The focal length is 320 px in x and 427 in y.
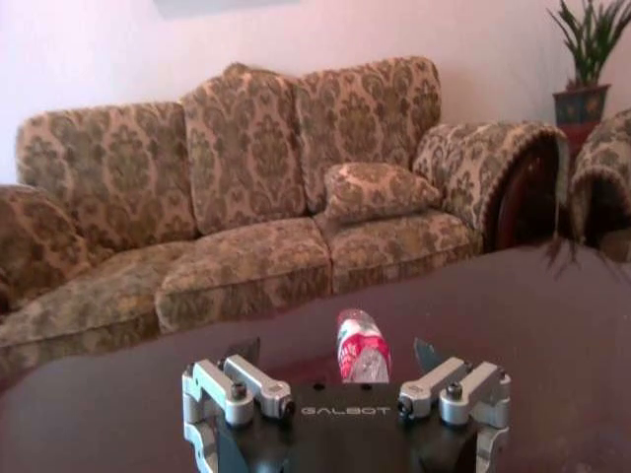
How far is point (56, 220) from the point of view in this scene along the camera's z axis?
124.9 centimetres

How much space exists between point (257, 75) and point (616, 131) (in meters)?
1.371

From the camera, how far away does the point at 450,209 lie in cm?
122.2

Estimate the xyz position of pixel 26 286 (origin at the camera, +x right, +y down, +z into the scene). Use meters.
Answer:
(-0.985, 0.110, 1.084)

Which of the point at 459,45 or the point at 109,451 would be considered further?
the point at 459,45

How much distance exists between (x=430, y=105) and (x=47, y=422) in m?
1.648

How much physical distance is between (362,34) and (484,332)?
1.639 meters

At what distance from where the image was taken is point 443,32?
6.041ft

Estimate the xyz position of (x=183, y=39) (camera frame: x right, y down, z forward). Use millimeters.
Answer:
(-703, -809, 1690)

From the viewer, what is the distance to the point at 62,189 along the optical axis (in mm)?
1434

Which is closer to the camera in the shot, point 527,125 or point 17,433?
point 17,433

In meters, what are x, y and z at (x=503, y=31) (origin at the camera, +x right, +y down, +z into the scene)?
(1.110, -0.946, 1.883)

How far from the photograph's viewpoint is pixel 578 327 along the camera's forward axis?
17.90 inches

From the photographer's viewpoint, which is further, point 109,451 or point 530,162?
point 530,162

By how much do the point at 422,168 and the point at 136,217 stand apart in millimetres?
1330

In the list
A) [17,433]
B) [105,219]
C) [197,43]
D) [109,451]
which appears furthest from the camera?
[197,43]

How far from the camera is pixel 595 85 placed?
175.5 centimetres

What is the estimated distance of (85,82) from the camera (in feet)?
5.446

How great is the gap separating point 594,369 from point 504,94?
1942mm

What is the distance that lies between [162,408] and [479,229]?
3.379 feet

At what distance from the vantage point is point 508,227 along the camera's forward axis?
111.1 centimetres

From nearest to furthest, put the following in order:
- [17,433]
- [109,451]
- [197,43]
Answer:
1. [109,451]
2. [17,433]
3. [197,43]

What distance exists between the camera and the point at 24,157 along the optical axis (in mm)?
1421
